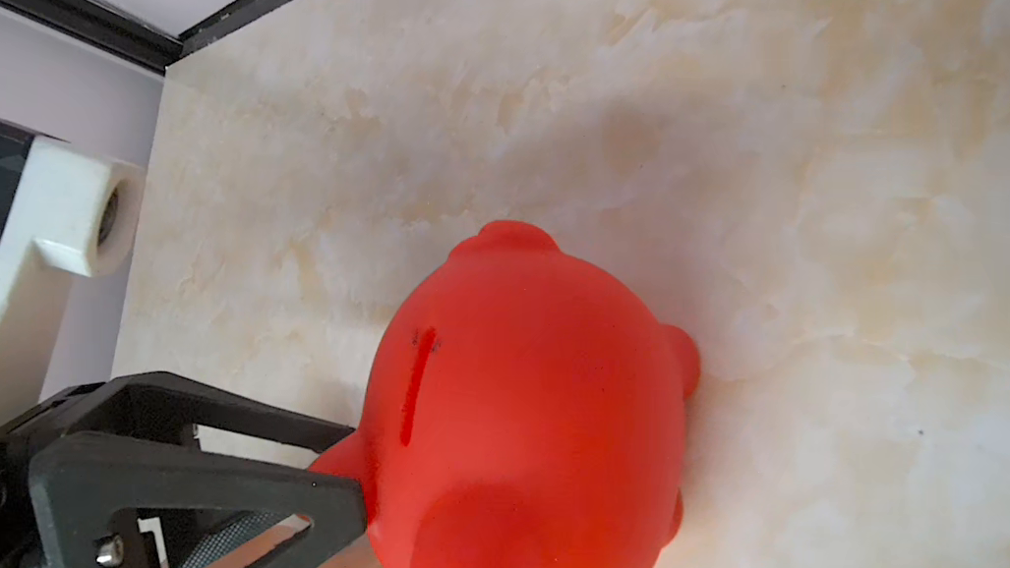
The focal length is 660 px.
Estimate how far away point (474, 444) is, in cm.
17.4
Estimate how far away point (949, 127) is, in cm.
19.7
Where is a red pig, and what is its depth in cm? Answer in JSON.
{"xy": [512, 451], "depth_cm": 17.1}
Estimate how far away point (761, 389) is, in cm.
22.2
